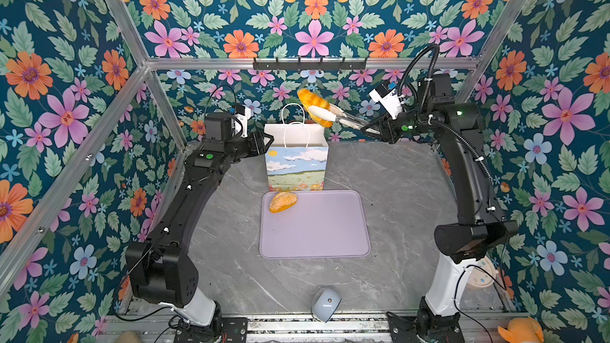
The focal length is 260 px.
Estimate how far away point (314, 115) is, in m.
0.79
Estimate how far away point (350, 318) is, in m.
0.79
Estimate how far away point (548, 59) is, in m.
0.71
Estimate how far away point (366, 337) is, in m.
0.75
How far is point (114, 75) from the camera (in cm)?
82.5
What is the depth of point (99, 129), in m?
0.73
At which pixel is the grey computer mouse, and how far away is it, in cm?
(325, 302), 72.7 cm
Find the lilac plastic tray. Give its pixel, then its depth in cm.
(316, 226), 98.6 cm
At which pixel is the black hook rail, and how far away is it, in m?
(299, 65), 0.939 m
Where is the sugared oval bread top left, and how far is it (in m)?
(281, 202), 0.978 m
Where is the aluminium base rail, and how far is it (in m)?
(497, 330), 0.716 m
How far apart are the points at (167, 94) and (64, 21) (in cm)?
42.7
